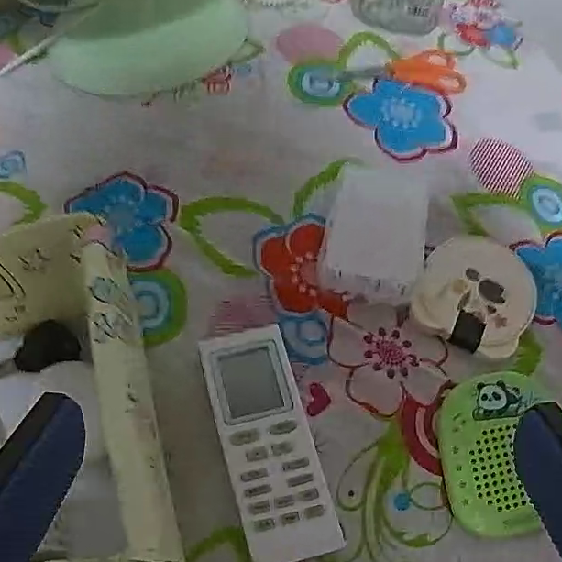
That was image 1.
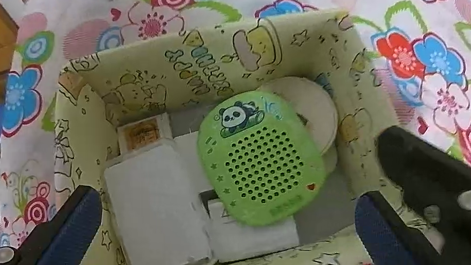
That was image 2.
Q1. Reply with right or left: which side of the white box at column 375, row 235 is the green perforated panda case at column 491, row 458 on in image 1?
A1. right

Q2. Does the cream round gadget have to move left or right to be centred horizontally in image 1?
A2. left

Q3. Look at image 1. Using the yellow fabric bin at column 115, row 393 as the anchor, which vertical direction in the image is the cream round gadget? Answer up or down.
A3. up

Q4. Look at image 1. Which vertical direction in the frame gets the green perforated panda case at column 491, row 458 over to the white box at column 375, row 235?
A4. up

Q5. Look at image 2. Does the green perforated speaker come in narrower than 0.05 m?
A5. Nope.

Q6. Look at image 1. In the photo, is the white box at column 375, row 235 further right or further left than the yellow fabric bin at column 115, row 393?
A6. right

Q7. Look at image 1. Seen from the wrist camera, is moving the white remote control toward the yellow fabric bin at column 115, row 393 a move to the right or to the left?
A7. left

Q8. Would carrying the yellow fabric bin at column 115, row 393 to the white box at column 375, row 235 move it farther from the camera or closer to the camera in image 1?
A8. farther

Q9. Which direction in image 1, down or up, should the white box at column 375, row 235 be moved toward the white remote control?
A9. down

